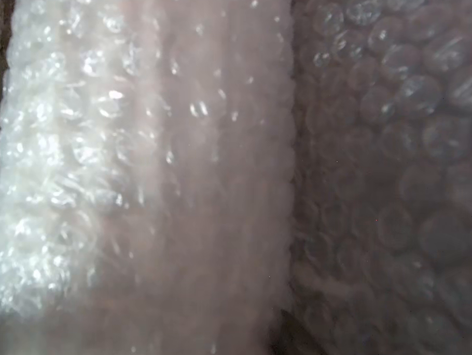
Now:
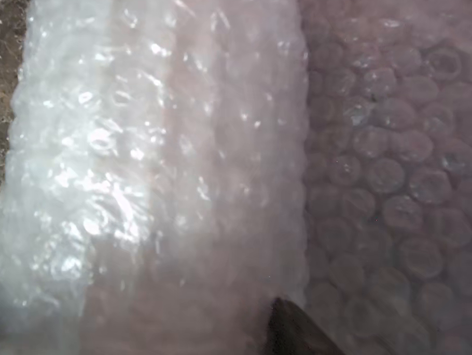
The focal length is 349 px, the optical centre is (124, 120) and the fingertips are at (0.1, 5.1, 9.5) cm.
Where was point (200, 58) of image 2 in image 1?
[142, 56]
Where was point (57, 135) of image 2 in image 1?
[20, 151]
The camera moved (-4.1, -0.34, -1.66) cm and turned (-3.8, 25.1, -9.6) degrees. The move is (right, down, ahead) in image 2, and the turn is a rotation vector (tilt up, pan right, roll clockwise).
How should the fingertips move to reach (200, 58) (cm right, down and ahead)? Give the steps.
Same point in image 1: (142, 56)
Lens distortion: small
Without the rotation = (142, 56) rotated by (3.8, -25.1, 9.6) degrees = (-4, 17)
Shift in x = -4 − 200 = -204 px
Pixels from centre = -4 − 124 = -128 px
Depth = (focal length × move right − pixels from centre × move ahead) ÷ shift = (349 × (-4.1) − (-128) × (-1.66)) ÷ (-204) = (-1430.9 − 212.48) ÷ (-204) = -1643.38 ÷ (-204) = 8.1 cm
Right of the camera = (x − centre x) × depth ÷ focal length = (200 − 124) × 8.1 ÷ 349 = 1.8 cm
Down from the camera = (y − centre y) × depth ÷ focal length = (58 − 120) × 8.1 ÷ 349 = -1.4 cm
From the fingertips = (right, down, depth) − fingertips = (1.8, -1.4, 8.1) − (0.1, 5.1, 9.5) = (1.7, -6.5, -1.4) cm
Would the fingertips close on that exact spot? no
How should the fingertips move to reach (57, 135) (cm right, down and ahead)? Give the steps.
Same point in image 1: (20, 151)
Lens distortion: small
Without the rotation = (20, 151) rotated by (3.8, -25.1, 9.6) degrees = (-189, 95)
Shift in x = -189 − 57 = -246 px
Pixels from centre = -189 − 124 = -313 px
Depth = (focal length × move right − pixels from centre × move ahead) ÷ shift = (349 × (-4.1) − (-313) × (-1.66)) ÷ (-246) = (-1430.9 − 519.58) ÷ (-246) = -1950.48 ÷ (-246) = 7.9 cm
Right of the camera = (x − centre x) × depth ÷ focal length = (57 − 124) × 7.9 ÷ 349 = -1.5 cm
Down from the camera = (y − centre y) × depth ÷ focal length = (135 − 120) × 7.9 ÷ 349 = 0.3 cm
From the fingertips = (right, down, depth) − fingertips = (-1.5, 0.3, 7.9) − (0.1, 5.1, 9.5) = (-1.6, -4.8, -1.6) cm
Would the fingertips close on that exact spot? no
